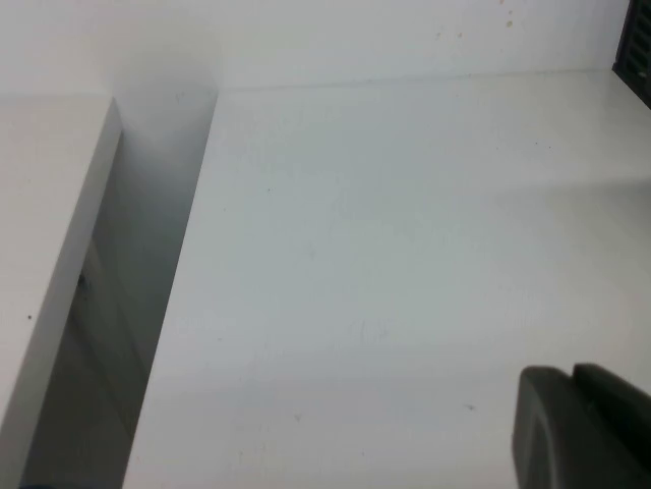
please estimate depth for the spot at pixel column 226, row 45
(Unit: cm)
Around 54.6 centimetres
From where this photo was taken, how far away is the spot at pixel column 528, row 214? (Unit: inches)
Around 16.2 inches
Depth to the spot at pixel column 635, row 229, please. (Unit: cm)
Around 39.4 centimetres
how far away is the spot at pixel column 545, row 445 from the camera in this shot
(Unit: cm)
Around 8.7 centimetres
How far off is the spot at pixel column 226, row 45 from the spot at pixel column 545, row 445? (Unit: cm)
Around 51.8 centimetres
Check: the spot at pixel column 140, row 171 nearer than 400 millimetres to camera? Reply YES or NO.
NO
